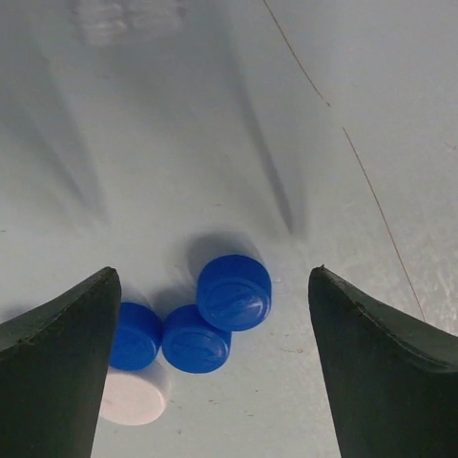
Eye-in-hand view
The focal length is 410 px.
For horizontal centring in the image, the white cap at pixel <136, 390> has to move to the right.
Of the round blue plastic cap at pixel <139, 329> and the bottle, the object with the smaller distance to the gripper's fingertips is the round blue plastic cap.
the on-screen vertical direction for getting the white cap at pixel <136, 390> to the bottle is up
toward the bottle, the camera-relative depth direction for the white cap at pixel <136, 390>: closer
